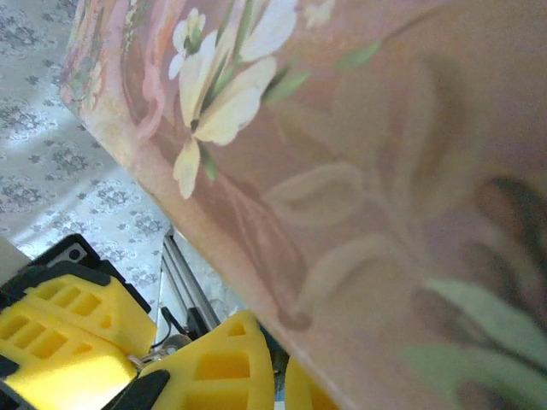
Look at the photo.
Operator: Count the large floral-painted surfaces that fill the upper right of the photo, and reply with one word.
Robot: One
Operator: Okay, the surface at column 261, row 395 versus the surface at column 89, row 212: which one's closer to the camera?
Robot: The surface at column 261, row 395
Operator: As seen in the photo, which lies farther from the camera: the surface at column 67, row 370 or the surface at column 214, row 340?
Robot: The surface at column 67, row 370
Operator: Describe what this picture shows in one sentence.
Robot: A yellow and black gripper is at the lower left beside a tilted pinkish-brown surface painted with pale flowers and green leaves, with a grey and white floral-patterned surface behind it.
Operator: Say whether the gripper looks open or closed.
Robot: It looks open
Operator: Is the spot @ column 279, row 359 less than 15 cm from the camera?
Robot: Yes
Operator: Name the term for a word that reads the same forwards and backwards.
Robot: A palindrome
